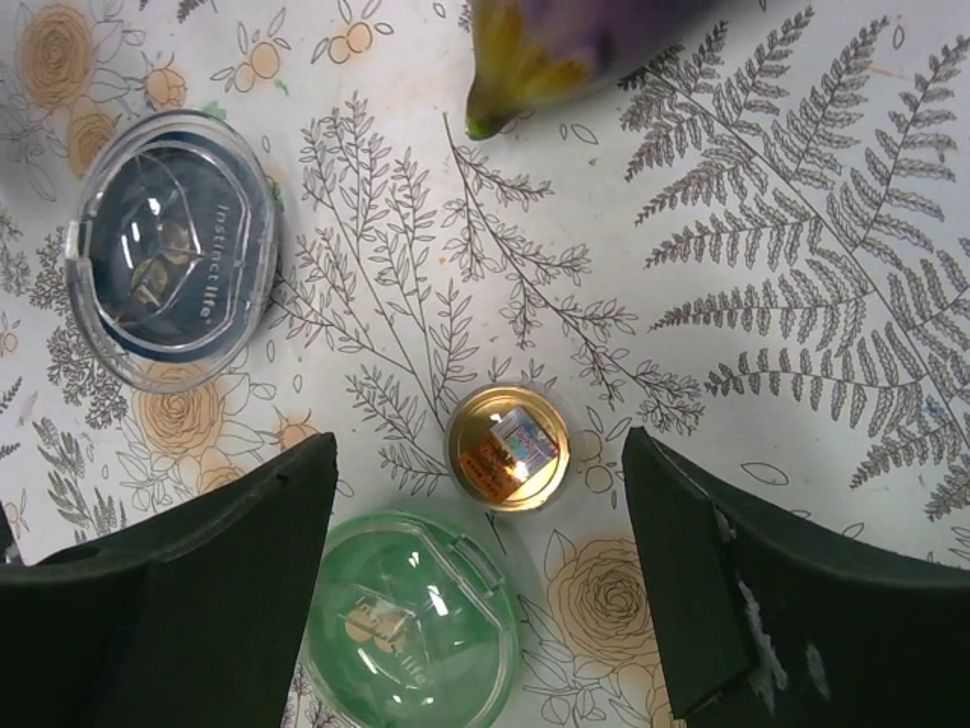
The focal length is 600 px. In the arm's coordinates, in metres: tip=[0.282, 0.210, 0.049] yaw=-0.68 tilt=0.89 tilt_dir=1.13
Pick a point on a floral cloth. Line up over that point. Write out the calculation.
Floral cloth: at (713, 251)
Spot straight below the gripper: (503, 436)
Error right in the image ≈ 0.057 m
Error up in the image ≈ 0.052 m
Image right, in the arm's axes = (cos(yaw), sin(yaw)) = (cos(-0.68), sin(-0.68)) = (0.778, -0.629)
Image up, in the arm's axes = (-sin(yaw), cos(yaw)) = (0.629, 0.778)
Move = error right * image right + error up * image up = 0.057 * (0.778, -0.629) + 0.052 * (0.629, 0.778) = (0.077, 0.005) m
New position = tip + move = (0.282, 0.210) + (0.077, 0.005) = (0.359, 0.215) m
Distance to move = sqrt(0.077^2 + 0.005^2) = 0.077 m
Already lined up (within 0.02 m)? 0.077 >= 0.02, so no
